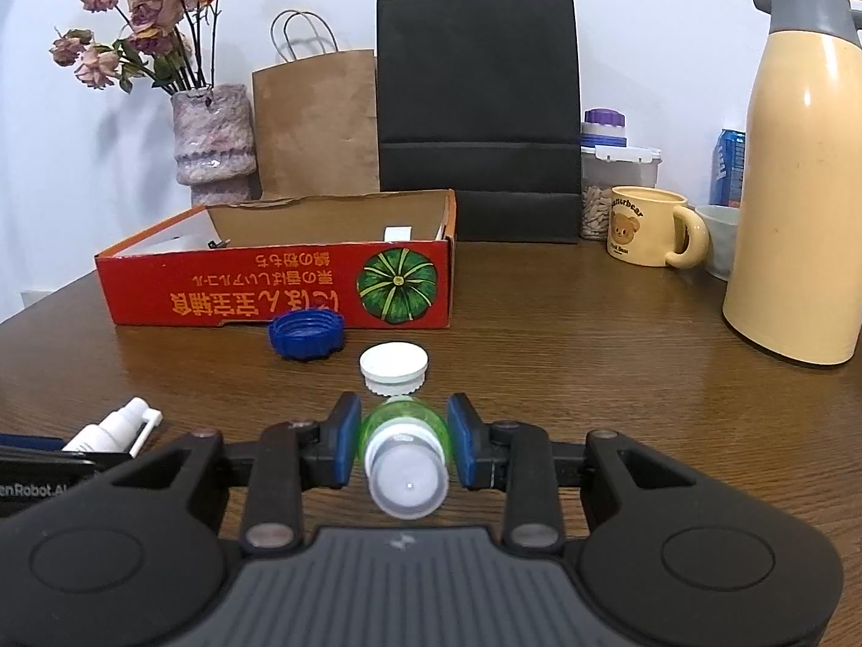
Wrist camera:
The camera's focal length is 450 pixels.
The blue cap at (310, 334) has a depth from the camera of 304 mm.
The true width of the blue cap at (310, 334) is 53 mm.
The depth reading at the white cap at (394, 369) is 267 mm.
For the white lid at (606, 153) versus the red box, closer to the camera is the red box.
